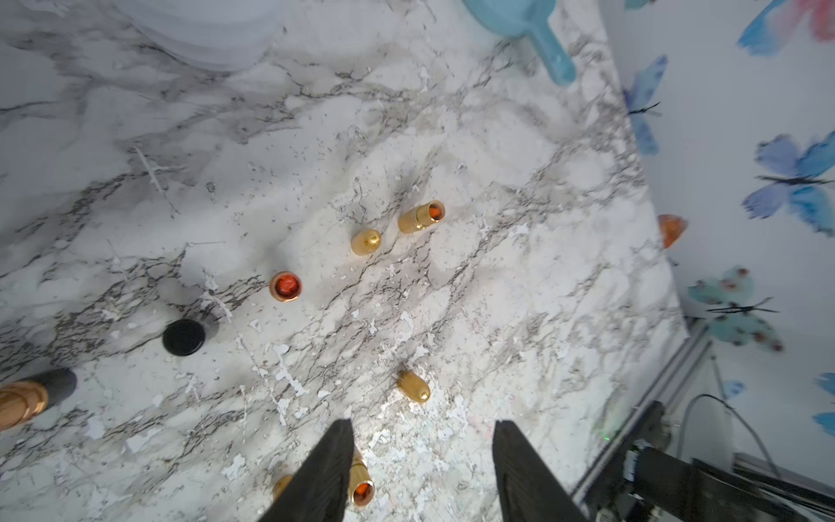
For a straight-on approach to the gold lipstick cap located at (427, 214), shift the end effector 0.01 m to the right and 0.02 m up.
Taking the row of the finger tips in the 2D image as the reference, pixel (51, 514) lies below it.
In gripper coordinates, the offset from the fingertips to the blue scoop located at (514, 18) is 0.11 m to the right, 0.17 m up and 0.35 m forward.
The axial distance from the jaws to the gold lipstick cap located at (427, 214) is 0.16 m.
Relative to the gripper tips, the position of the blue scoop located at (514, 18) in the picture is higher.
